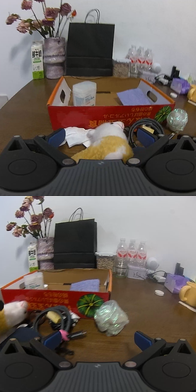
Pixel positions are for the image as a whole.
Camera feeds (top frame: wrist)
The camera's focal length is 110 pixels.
- the red box at (x=87, y=114) camera distance: 23.0 cm
- point (x=97, y=57) distance from viewpoint: 59.2 cm
- lens-to-point (x=82, y=6) distance: 53.3 cm
- estimated depth of point (x=111, y=42): 55.8 cm
- estimated depth of point (x=165, y=85): 65.9 cm
- camera range to point (x=19, y=70): 66.0 cm
